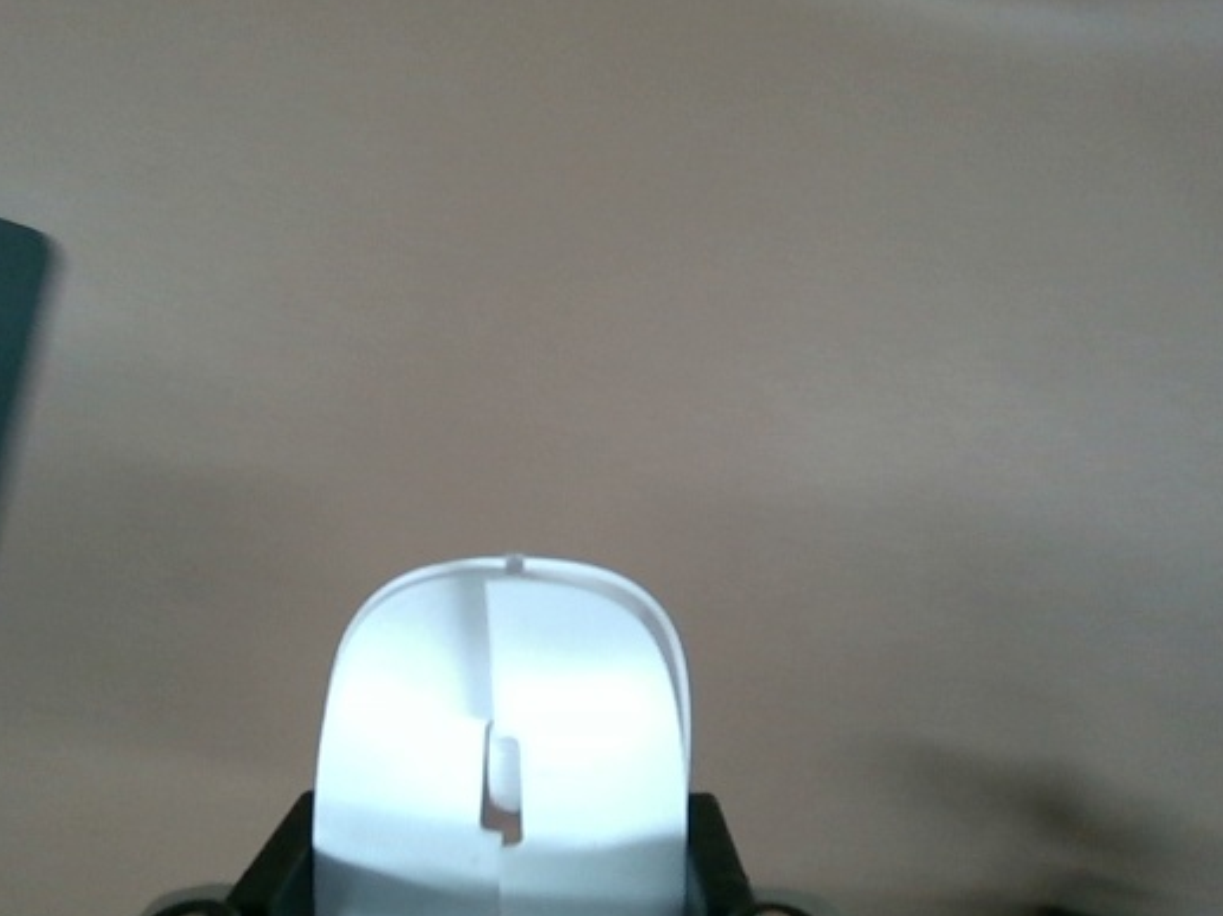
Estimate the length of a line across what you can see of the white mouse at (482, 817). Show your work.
Actual span ≈ 5.3 cm
Edge pixels: (315, 817), (684, 817)
Apparent span = 684 - 315 = 369 px
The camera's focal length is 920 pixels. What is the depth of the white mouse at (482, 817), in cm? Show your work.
Depth = focal length × actual span / apparent span = 920 × 5.3 / 369 = 13.2 cm
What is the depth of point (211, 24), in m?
0.34
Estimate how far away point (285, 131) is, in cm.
34.9
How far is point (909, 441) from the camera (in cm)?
38.2
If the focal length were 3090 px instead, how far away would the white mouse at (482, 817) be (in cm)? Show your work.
Depth = focal length × actual span / apparent span = 3090 × 5.3 / 369 = 44.4 cm
